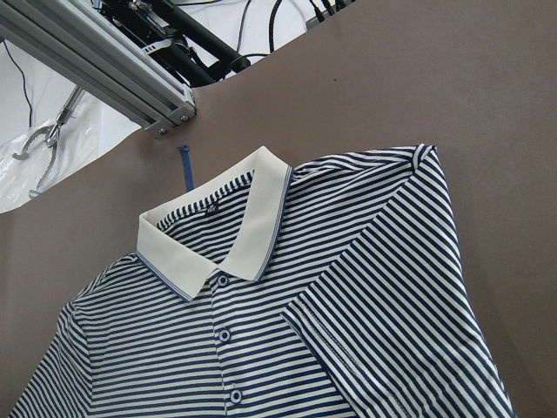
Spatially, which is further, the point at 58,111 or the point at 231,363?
the point at 58,111

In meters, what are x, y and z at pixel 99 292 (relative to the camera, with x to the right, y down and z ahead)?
(-0.198, 0.093, 0.443)

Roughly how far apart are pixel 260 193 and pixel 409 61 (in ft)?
0.594

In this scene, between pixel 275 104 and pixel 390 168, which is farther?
pixel 275 104

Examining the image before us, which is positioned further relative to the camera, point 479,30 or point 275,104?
point 275,104

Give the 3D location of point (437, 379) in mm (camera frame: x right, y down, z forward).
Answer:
(103, 112, 262)

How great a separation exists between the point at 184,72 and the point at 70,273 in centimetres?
28.2

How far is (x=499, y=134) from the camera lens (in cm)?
30.8

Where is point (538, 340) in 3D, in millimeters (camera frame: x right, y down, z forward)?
(165, 85, 256)

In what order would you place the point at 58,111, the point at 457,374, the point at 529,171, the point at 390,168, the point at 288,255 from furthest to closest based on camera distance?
the point at 58,111 → the point at 288,255 → the point at 390,168 → the point at 529,171 → the point at 457,374

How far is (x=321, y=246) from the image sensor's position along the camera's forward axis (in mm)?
344

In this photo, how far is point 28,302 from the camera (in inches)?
19.85

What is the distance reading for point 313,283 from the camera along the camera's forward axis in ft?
1.094

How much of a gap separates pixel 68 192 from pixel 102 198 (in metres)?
0.071

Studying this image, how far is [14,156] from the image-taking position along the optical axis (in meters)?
0.826

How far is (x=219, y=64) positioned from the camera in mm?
565

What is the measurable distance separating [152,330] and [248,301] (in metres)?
0.112

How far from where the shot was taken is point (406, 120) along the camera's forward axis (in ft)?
1.142

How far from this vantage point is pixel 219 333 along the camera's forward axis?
351 millimetres

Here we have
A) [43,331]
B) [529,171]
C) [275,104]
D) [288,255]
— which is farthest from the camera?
[43,331]

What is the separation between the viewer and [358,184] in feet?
1.118

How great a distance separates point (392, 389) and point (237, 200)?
0.701ft

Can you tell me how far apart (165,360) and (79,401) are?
0.378ft
